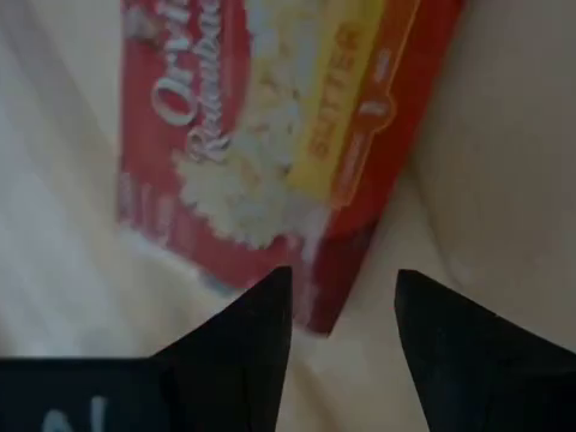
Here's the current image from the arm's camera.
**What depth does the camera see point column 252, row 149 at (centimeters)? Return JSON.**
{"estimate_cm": 11.8}

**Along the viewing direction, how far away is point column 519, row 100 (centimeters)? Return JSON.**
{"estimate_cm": 9.8}

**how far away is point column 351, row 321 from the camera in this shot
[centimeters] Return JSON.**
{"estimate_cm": 14.6}

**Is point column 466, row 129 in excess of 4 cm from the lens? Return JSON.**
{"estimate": true}

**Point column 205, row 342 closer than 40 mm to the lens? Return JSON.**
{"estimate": false}

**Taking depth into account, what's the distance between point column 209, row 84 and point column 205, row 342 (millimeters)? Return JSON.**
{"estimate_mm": 81}

